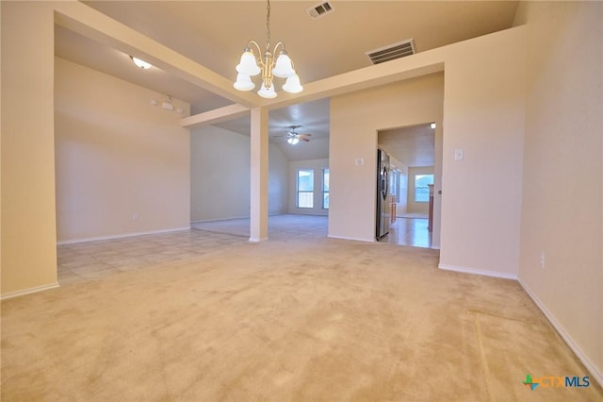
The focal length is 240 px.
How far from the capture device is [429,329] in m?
1.61

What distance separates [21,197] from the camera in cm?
210

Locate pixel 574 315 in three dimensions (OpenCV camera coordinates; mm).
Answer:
(1621, 681, 1444)

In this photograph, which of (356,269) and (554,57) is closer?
(554,57)

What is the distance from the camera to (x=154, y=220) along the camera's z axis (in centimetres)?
558

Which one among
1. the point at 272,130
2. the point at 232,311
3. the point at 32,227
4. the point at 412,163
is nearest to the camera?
the point at 232,311

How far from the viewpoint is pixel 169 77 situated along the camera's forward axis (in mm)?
4715

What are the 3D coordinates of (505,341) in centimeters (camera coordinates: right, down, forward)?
(126, 86, 150)

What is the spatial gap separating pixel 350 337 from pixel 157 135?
592 centimetres

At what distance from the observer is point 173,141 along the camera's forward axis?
232 inches

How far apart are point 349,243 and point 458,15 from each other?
3.52 metres

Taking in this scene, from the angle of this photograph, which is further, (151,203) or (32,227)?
(151,203)

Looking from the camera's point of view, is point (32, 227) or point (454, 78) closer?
point (32, 227)

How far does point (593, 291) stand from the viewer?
4.19 feet

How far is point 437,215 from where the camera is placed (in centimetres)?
420

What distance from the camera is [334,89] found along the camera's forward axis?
12.0 feet

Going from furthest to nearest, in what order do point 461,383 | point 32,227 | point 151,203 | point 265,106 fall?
point 151,203, point 265,106, point 32,227, point 461,383

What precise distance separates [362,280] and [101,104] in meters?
5.68

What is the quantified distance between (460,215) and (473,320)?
1468 mm

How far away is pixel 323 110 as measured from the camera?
6402mm

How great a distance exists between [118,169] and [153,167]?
0.69 metres

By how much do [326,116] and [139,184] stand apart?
495 cm

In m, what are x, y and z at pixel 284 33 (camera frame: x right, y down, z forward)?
(-0.23, -2.24, 3.26)
